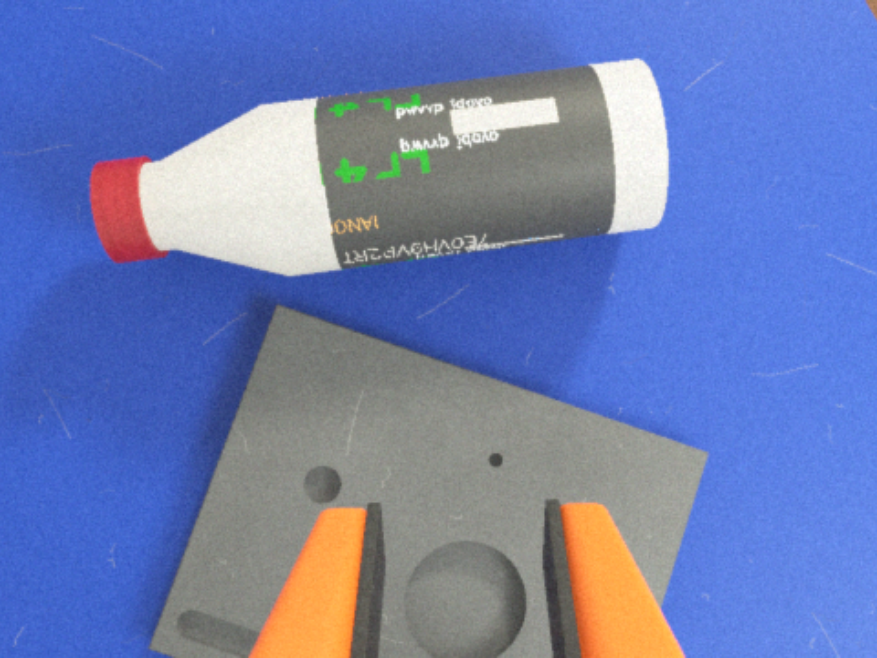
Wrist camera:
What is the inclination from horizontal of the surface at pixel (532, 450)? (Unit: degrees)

about 0°

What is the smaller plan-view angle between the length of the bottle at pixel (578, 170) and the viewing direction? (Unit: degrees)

about 85°

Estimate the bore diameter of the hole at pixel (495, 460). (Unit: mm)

about 4 millimetres

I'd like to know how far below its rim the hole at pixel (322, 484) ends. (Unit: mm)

about 4 millimetres

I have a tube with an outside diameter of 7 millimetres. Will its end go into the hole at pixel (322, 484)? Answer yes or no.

yes

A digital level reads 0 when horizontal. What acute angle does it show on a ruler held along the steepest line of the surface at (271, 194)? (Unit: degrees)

about 18°

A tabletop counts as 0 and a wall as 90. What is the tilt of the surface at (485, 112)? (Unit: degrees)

about 19°

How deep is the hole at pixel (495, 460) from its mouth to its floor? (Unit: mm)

about 3 millimetres

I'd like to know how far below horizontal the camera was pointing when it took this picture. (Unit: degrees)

about 84°

